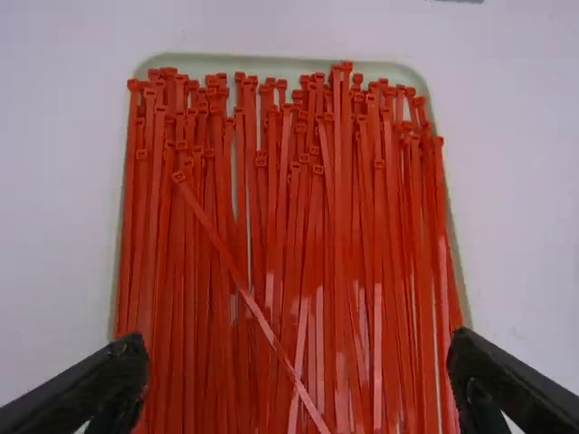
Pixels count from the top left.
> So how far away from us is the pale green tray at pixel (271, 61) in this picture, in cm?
Its depth is about 32.1 centimeters.
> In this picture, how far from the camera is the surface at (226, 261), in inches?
The camera is 10.1 inches from the surface at (226, 261).
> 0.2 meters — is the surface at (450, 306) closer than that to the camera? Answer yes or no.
No
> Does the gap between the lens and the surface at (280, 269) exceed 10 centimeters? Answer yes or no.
Yes
